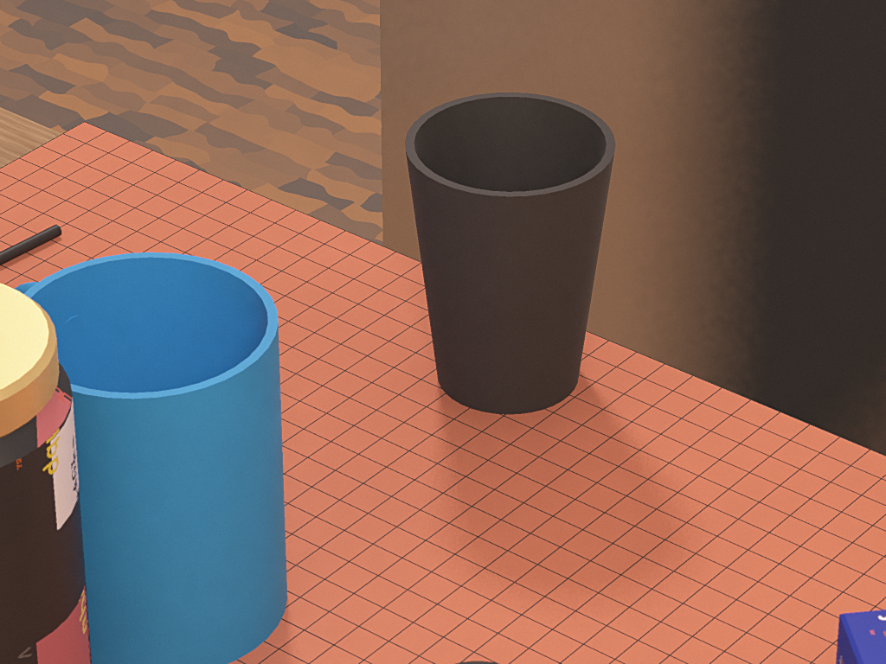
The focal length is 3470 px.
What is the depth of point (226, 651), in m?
1.043
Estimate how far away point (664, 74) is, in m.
1.595
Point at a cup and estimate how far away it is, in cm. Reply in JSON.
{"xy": [509, 243], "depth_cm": 111.2}
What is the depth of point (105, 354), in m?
1.064
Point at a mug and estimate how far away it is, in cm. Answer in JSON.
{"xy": [174, 454], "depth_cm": 99.7}
